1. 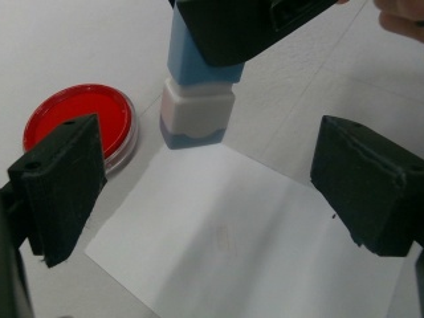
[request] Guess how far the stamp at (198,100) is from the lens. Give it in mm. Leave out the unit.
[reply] 110
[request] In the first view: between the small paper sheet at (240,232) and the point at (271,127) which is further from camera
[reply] point at (271,127)
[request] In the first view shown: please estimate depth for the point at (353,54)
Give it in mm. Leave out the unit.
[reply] 240
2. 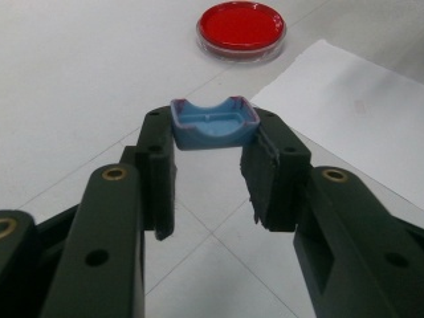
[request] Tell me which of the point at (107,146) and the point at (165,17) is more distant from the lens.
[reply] point at (165,17)
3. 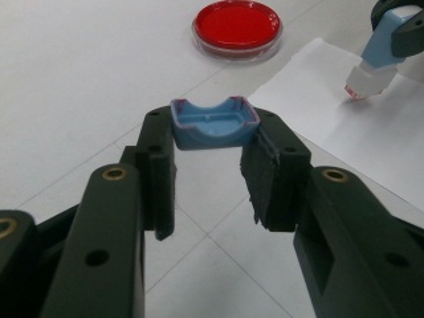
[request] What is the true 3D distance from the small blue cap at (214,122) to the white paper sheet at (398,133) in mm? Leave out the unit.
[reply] 157
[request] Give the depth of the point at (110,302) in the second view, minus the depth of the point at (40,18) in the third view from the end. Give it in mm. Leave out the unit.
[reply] -247
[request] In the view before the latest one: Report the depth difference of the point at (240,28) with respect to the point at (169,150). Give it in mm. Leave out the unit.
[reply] 173
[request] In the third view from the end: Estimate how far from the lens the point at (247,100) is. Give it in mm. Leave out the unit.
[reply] 218
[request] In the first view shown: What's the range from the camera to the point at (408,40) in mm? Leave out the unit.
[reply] 247
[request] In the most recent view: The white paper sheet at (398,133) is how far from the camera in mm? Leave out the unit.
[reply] 205
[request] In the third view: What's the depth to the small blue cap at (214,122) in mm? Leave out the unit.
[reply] 110
